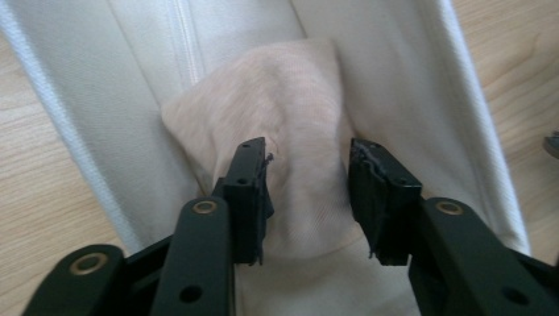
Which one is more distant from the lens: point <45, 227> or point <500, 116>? Point <500, 116>.
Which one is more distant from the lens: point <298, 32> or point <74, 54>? Point <298, 32>.
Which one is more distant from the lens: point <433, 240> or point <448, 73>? Point <448, 73>.
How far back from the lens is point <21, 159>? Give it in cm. About 14.8 cm.
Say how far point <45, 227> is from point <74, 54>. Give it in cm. About 11.9 cm.
